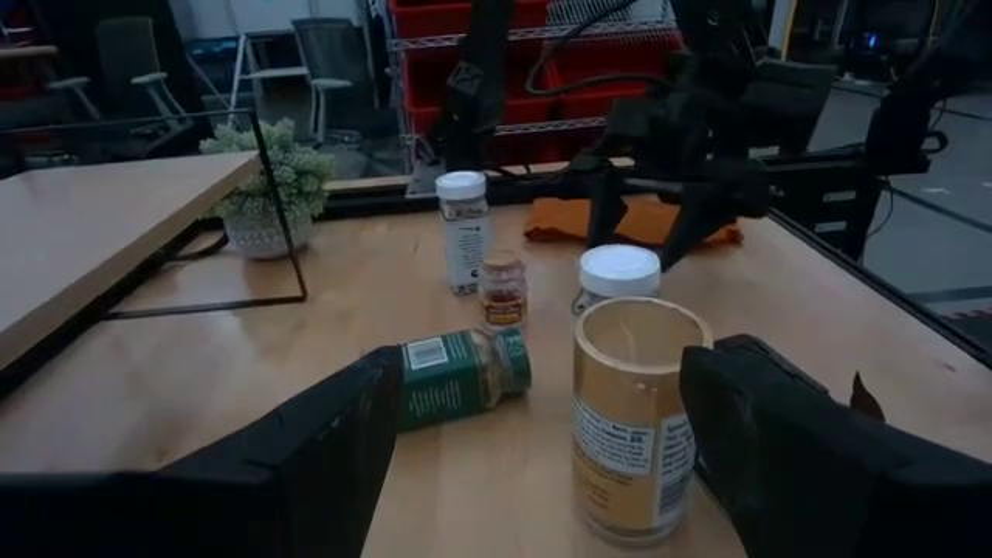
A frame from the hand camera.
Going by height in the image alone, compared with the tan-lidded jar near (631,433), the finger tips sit higher.
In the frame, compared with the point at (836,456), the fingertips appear higher.
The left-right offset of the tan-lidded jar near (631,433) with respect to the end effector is 4.4 cm right.
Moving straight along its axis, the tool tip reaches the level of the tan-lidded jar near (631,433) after 7.6 cm.
